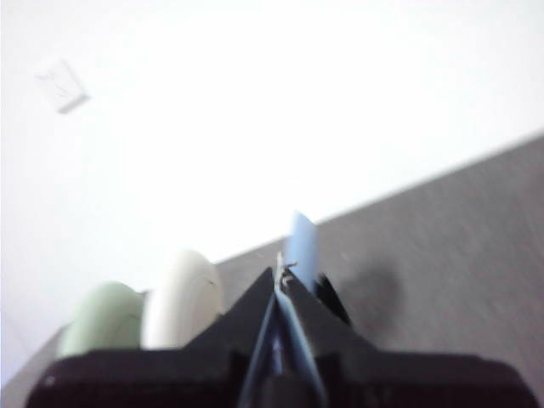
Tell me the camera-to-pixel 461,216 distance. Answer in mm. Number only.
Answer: 613
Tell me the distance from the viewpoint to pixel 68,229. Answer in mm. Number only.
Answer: 973
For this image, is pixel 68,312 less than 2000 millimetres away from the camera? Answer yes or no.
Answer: Yes.
